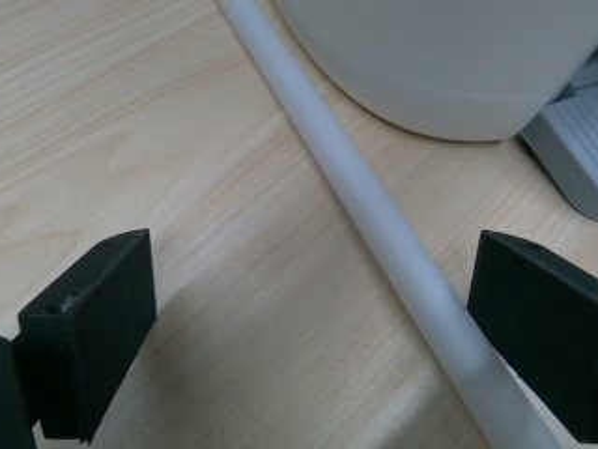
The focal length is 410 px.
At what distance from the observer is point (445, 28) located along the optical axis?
0.101 m

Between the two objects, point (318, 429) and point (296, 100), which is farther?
point (296, 100)

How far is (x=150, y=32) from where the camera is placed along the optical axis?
0.518 feet

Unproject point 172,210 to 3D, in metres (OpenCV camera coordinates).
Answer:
(-0.038, -0.004, 0.119)

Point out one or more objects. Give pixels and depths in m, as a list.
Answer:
- white tube [385,225]: 0.110 m

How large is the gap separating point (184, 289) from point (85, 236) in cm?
3.5

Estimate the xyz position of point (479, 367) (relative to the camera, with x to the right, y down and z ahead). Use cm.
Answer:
(3.6, 2.9, 8.3)

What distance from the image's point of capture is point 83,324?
0.060 m

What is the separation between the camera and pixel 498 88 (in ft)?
0.360

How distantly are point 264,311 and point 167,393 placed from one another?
3.0 cm

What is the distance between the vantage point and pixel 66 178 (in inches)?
4.88

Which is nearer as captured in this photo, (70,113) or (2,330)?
(2,330)

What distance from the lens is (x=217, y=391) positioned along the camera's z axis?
0.095 metres

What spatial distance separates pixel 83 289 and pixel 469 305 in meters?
0.078

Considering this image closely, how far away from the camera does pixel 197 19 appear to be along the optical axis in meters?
0.162

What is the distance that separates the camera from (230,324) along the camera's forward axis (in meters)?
0.103

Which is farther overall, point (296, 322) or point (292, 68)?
point (292, 68)
